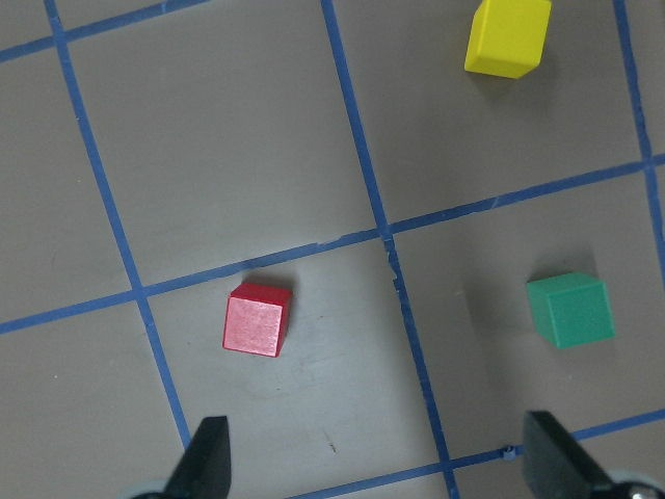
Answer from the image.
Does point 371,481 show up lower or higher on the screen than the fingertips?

Lower

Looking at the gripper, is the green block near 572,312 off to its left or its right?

right

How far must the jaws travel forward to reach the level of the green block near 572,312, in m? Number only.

0.232

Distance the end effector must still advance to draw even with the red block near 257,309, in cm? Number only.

23.8

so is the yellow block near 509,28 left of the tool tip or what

No

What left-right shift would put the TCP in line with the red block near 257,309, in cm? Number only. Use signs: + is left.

+7.9

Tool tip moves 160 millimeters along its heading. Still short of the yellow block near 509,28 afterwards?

Yes

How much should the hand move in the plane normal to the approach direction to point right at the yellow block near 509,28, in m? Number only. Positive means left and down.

-0.119, -0.203

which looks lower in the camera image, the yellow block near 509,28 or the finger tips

The finger tips

